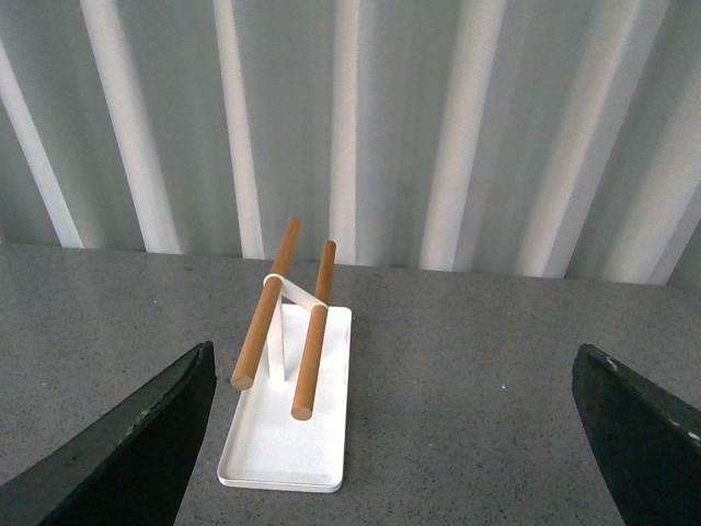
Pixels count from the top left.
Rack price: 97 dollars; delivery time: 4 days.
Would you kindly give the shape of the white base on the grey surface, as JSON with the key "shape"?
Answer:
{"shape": "rounded rectangle"}
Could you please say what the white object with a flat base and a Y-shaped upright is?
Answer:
It looks like a small rack or stand with two arms.
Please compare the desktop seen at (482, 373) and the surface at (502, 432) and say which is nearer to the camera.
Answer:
the surface at (502, 432)
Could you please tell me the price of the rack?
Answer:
The price of the rack is 97 dollars.
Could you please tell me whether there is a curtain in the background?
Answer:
Yes, there is.
